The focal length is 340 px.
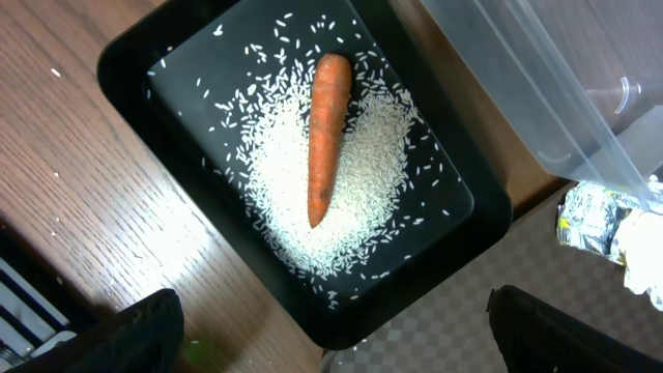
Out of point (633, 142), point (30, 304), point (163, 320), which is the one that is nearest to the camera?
point (163, 320)

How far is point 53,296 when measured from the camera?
255mm

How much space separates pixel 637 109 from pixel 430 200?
0.207m

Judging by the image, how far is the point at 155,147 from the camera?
22.5 centimetres

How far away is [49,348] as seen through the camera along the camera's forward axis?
24.7cm

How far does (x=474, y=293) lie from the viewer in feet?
1.020

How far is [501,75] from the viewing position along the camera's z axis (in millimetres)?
242

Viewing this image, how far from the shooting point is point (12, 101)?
0.241 m

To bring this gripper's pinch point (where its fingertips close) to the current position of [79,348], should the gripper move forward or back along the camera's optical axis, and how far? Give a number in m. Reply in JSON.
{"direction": "back", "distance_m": 0.035}

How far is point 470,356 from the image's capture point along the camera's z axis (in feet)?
1.057

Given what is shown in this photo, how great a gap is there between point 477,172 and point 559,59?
101 mm

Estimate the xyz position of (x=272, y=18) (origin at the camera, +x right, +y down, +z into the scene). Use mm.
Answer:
(-46, -126, 249)

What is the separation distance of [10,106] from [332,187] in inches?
9.48

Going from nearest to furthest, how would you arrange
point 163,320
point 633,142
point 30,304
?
1. point 163,320
2. point 30,304
3. point 633,142

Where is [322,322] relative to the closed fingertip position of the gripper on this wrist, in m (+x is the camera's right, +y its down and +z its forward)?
(-0.009, 0.082, 0.192)

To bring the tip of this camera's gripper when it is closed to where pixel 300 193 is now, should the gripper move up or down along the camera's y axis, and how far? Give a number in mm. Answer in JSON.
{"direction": "up", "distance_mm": 29}

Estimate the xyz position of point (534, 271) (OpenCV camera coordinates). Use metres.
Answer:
(0.188, 0.080, 0.315)

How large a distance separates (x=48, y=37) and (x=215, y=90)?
120mm

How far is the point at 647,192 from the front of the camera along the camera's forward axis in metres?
0.206

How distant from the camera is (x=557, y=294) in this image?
32.2 centimetres

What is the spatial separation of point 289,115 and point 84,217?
0.588ft

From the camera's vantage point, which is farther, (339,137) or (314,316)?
(314,316)

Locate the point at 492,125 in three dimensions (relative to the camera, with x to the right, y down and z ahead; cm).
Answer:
(13.5, -5.2, 28.5)

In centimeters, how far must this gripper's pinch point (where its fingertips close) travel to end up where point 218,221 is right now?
17.2

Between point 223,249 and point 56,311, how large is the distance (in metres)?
0.128

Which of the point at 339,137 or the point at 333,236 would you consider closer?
the point at 339,137

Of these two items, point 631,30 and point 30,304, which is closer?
point 30,304
